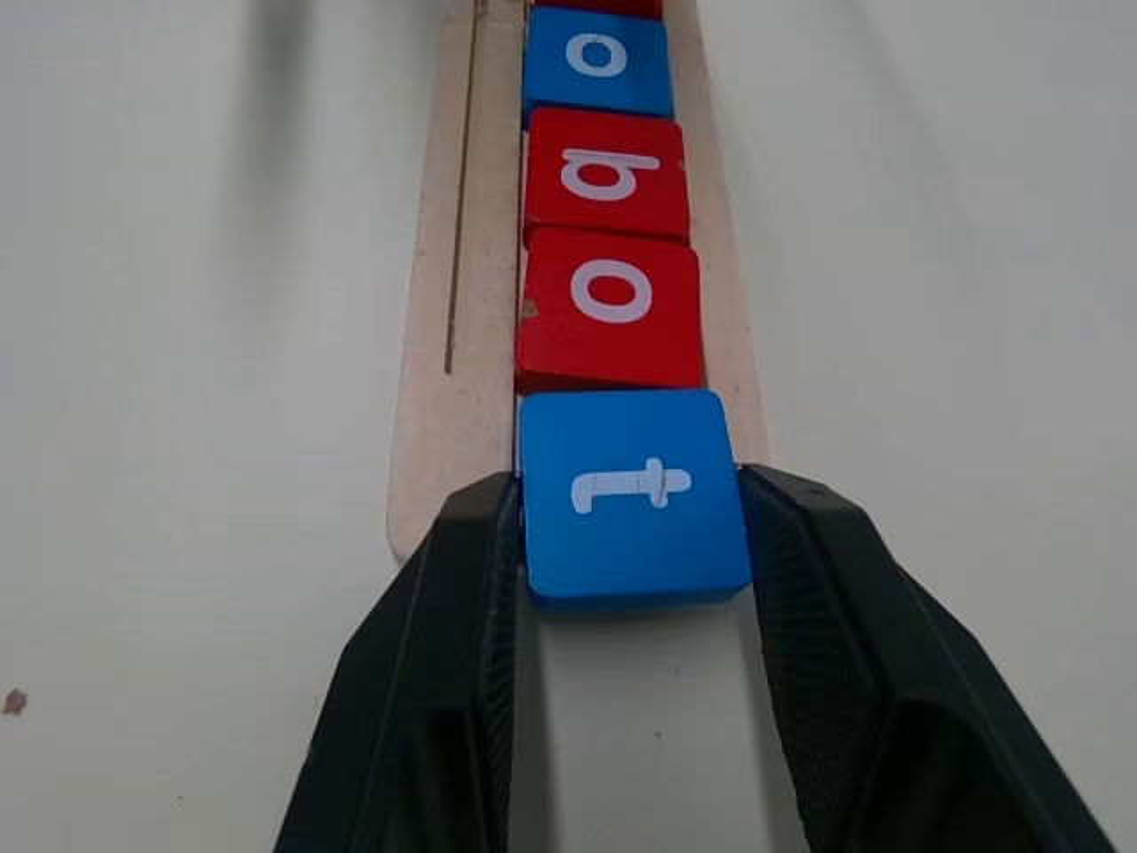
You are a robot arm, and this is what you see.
How far apart, point to point, are the blue block at <629, 480> and the red block at <610, 310>?
1) 8.5 cm
2) 3.8 cm
3) 12.7 cm
4) 5.6 cm
2)
How wide does the hand have to open to take the blue block at <629, 480>?
1) 5.3 cm
2) 3.0 cm
2)
How far away from the viewer does the red block at <610, 310> sit?
1) 6.3 cm
2) 12.2 cm
3) 3.3 cm
2)
From where this photo was taken, how far away is the blue block at <629, 480>?
1) 17.5 cm
2) 9.6 cm
2)
